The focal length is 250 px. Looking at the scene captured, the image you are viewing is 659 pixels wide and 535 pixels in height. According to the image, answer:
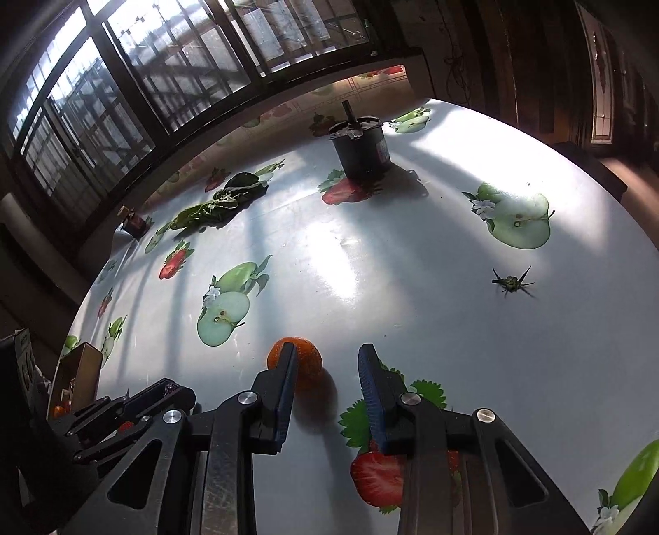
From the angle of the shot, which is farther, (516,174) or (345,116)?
(345,116)

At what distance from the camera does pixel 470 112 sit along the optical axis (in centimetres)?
22.2

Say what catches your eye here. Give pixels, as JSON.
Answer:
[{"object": "orange", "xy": [303, 362]}]

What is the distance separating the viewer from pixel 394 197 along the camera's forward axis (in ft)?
0.740

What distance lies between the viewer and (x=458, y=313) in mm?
135

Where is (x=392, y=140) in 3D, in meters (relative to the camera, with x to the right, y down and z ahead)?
(0.095, -0.205, 0.308)

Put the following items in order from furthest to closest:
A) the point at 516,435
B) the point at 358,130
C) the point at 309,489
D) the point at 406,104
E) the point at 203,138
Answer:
the point at 203,138, the point at 406,104, the point at 358,130, the point at 309,489, the point at 516,435

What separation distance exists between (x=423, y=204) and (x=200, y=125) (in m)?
1.326

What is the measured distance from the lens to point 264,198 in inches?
12.88

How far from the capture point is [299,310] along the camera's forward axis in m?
0.183

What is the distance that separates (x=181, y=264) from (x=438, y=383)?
333mm

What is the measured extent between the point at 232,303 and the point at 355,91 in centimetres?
46.0

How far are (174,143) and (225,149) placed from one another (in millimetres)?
945

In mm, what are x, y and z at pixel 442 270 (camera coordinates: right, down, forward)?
(79, -9, 158)

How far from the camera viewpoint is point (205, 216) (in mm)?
355

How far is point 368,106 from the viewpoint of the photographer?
40.8 cm

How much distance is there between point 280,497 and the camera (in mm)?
103

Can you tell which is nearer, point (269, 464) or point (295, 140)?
point (269, 464)
